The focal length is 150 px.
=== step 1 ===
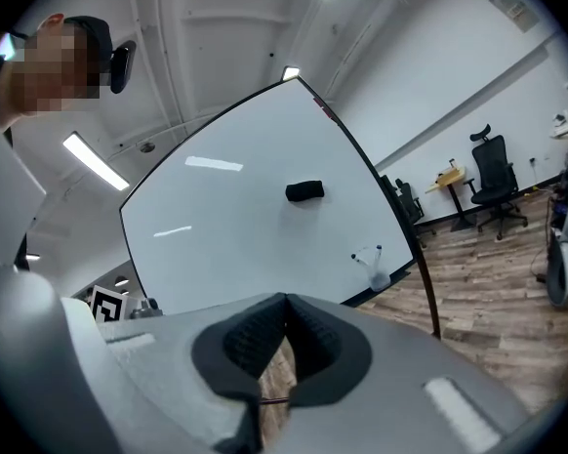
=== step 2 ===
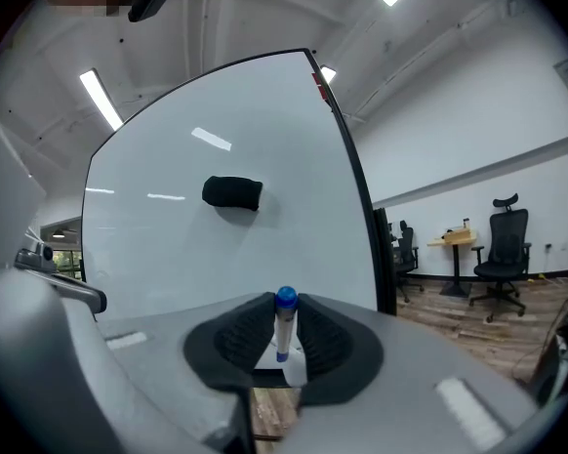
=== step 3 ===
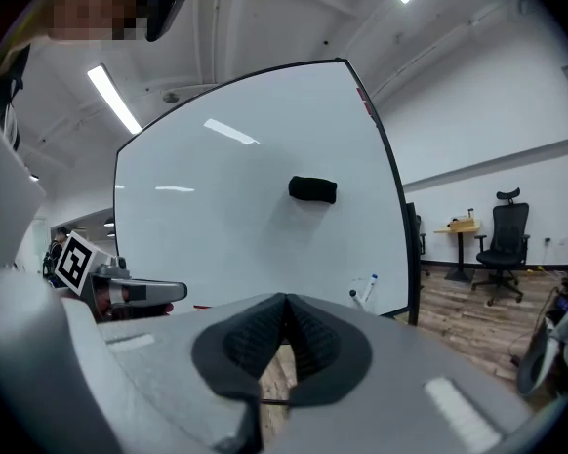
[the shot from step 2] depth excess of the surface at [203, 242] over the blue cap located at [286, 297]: 18.3 centimeters
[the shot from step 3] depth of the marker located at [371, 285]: 36.6 centimeters
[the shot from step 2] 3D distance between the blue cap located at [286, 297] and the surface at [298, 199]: 20.1 centimeters
